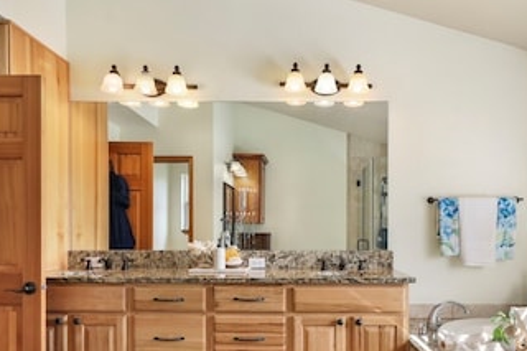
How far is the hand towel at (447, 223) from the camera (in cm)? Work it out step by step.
Opposite edges: (448, 196), (449, 257)
Actual size ≈ 38.1 cm
Apparent size = √((449 − 448)² + (257 − 196)²) = 61 px
Focal length ≈ 480 px
Distance from the camera = focal length × actual size ÷ apparent size = 480 × 38.1 ÷ 61 = 299.8 cm
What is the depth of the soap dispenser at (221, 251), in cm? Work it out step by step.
Opposite edges: (221, 233), (219, 272)
Actual size ≈ 24.6 cm
Apparent size = √((221 − 219)² + (272 − 233)²) = 39 px
Distance from the camera = focal length × actual size ÷ apparent size = 480 × 24.6 ÷ 39 = 302.8 cm
